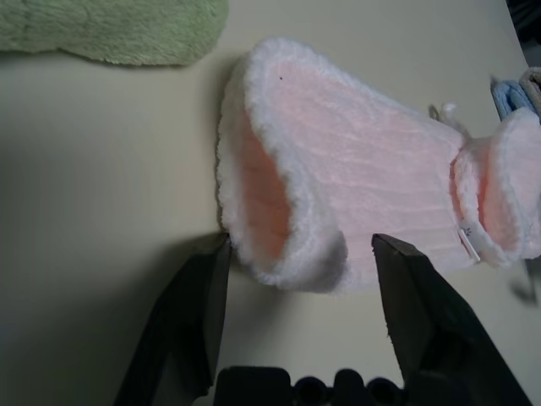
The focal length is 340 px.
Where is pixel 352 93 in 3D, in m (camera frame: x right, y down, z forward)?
(0.044, -0.061, 0.177)

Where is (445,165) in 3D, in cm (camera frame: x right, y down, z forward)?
(13.3, -3.2, 25.0)

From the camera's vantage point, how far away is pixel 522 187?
26.2cm

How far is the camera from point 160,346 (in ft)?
0.222

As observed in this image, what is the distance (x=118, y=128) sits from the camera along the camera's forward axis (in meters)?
0.123

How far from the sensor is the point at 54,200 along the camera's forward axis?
0.105 metres

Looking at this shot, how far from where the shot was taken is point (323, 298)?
170 mm

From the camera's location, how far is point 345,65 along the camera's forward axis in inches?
9.26

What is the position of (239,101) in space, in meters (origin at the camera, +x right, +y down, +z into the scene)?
(-0.012, -0.042, 0.131)

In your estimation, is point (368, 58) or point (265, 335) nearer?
point (265, 335)

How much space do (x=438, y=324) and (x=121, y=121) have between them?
0.122 metres

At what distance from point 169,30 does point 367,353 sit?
181 millimetres

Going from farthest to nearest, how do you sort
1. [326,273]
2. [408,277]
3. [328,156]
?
[328,156] > [326,273] > [408,277]

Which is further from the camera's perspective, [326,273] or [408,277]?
[326,273]

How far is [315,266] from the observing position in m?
0.119

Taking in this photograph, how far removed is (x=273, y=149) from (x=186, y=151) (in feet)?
0.151

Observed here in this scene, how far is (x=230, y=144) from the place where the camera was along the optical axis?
13.6cm

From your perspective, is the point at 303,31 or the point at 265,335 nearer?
the point at 265,335

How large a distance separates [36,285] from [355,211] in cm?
12.6

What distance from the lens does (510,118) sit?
26.6 cm

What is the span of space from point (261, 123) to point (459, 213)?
198 mm

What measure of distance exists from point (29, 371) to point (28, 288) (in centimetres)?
2.3

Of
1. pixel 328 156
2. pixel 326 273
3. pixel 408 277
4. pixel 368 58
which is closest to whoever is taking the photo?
pixel 408 277
